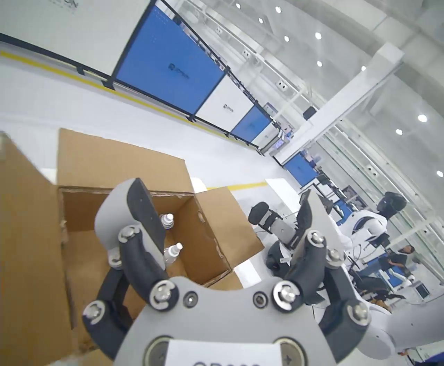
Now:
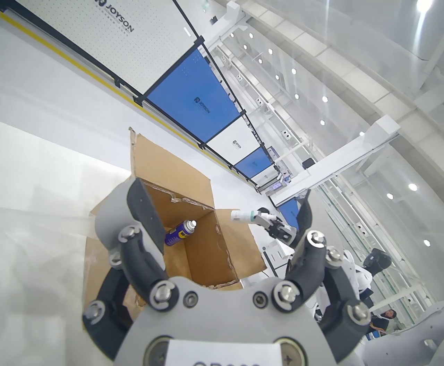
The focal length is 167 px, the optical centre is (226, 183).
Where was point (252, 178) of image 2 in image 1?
[252, 141]
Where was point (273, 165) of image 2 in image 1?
[272, 123]
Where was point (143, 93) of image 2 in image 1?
[110, 74]
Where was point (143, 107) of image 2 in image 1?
[115, 90]
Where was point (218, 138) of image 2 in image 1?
[206, 106]
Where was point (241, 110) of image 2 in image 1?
[224, 68]
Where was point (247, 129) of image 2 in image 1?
[237, 89]
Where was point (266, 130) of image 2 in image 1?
[259, 85]
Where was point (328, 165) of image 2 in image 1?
[330, 111]
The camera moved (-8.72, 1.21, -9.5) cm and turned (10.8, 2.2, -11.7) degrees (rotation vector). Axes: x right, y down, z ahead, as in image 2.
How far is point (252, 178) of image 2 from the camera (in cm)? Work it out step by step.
Same point in image 1: (252, 141)
Lens distortion: small
Without the rotation = (252, 141) rotated by (-10.8, -2.2, 11.7) degrees = (249, 179)
Shift in x = 249 - 252 = -3 px, too small to triangulate
Depth ≈ 603.9 cm
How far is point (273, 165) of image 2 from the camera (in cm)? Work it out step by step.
Same point in image 1: (272, 123)
Lens distortion: small
Without the rotation = (272, 123) rotated by (-10.8, -2.2, 11.7) degrees = (271, 166)
Shift in x = 271 - 273 = -2 px, too small to triangulate
Depth ≈ 585.7 cm
